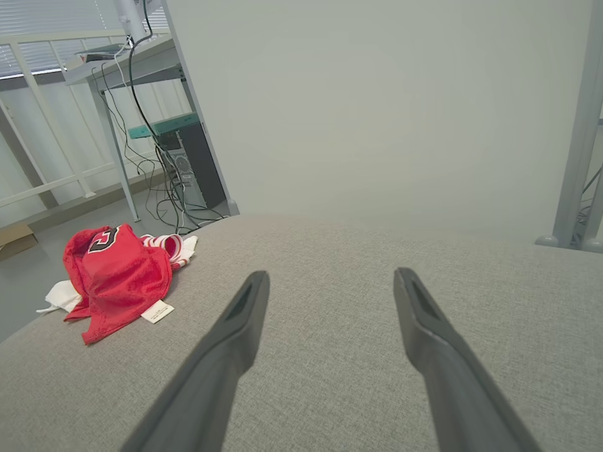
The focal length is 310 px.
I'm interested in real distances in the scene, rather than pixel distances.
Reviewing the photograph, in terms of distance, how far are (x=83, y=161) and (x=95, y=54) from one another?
4.121 ft

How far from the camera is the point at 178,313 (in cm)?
34.0

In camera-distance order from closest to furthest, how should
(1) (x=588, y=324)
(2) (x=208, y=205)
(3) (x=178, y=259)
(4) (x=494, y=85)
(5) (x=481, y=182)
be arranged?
1. (1) (x=588, y=324)
2. (3) (x=178, y=259)
3. (4) (x=494, y=85)
4. (5) (x=481, y=182)
5. (2) (x=208, y=205)

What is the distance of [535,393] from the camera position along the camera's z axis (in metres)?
0.171

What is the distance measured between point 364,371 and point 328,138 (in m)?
0.639

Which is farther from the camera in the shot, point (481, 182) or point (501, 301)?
point (481, 182)

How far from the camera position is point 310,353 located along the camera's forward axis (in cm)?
24.4

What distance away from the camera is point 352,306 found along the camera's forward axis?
0.283 meters

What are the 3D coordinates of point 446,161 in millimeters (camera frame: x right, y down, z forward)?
(294, -131, 615)

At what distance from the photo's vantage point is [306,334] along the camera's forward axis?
0.264m

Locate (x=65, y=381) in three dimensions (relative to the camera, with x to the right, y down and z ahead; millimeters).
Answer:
(-225, 148, 295)

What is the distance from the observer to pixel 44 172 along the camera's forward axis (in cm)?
214.6

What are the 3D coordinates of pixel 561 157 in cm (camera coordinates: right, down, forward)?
(44.2, -11.8, 49.3)

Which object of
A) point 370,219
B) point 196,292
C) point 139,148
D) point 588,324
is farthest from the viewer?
point 139,148

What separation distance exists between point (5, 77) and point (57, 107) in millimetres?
276

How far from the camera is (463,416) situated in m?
0.054

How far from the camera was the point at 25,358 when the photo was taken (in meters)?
0.350

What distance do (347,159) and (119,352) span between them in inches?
24.05

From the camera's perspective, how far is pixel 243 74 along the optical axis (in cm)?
84.8

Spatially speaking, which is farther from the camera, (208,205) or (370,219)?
(208,205)

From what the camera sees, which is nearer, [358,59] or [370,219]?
[358,59]

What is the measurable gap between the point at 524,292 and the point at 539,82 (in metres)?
0.405

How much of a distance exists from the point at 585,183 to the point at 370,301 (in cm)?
49.0
